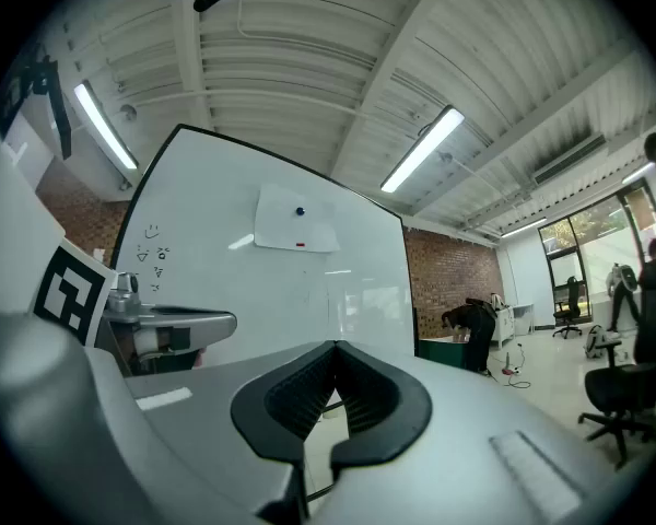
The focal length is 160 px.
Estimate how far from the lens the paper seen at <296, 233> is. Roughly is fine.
The depth is 52 cm.
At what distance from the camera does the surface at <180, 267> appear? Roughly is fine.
Looks like 31 cm.
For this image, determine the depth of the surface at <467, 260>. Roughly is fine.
Approximately 294 cm.
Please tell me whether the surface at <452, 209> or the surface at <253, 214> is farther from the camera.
The surface at <452, 209> is the farther one.
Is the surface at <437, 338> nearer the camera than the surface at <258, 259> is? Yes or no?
no
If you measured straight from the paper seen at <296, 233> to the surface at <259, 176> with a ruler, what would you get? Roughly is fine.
My estimate is 23 cm.
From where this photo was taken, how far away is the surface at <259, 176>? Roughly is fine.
Somewhere near 49 cm.
